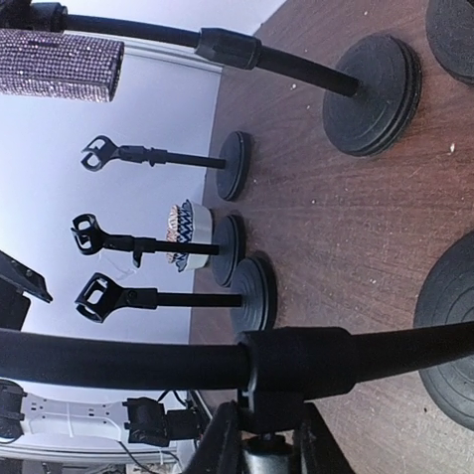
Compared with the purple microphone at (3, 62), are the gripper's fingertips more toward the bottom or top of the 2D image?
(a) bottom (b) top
a

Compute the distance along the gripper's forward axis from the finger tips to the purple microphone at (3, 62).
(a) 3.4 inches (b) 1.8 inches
a

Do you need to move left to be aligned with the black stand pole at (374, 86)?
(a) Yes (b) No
b

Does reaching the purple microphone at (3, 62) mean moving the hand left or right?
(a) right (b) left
b

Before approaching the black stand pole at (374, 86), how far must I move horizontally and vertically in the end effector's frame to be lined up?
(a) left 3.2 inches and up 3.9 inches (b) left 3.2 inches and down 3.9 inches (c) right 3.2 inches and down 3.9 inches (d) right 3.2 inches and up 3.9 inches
d

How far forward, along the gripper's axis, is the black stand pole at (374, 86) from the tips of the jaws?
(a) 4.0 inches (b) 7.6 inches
b

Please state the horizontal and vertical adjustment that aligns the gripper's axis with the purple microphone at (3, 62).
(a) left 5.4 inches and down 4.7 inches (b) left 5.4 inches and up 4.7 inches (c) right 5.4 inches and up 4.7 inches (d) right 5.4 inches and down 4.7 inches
b

